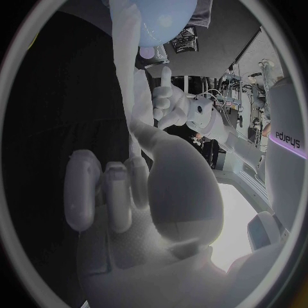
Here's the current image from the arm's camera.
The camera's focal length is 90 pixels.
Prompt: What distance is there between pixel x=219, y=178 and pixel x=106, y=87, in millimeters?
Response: 3114 millimeters

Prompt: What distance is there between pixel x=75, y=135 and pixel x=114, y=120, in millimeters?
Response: 367 millimeters

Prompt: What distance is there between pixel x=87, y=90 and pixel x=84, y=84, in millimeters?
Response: 41 millimeters

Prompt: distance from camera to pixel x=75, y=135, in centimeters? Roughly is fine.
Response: 41 centimeters

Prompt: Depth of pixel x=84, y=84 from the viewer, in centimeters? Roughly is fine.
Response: 39 centimeters

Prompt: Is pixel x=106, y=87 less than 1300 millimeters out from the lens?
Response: yep

